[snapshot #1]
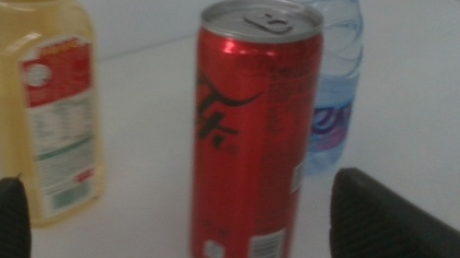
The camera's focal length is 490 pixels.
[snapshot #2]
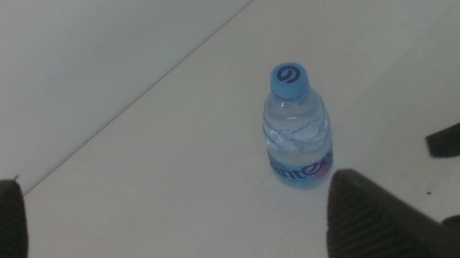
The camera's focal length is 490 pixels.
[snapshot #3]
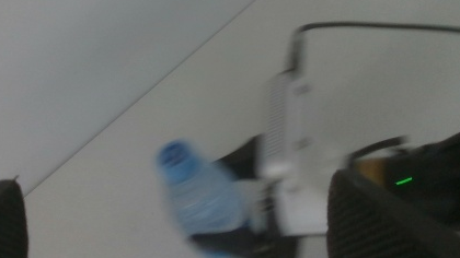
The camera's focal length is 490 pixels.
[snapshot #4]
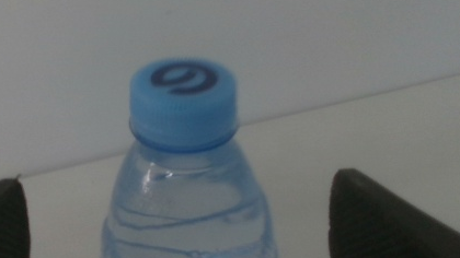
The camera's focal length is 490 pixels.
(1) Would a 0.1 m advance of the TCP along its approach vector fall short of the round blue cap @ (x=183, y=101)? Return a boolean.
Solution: true
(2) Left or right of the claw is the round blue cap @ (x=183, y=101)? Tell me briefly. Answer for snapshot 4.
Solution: Right!
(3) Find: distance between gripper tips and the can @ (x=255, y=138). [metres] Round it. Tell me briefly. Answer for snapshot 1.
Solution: approx 0.10 m
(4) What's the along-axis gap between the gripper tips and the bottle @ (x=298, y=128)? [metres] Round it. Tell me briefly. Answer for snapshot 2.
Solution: About 0.29 m, forward only.
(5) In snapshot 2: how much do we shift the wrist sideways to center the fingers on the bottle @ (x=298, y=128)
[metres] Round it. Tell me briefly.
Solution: Estimate: 0.12 m to the right.
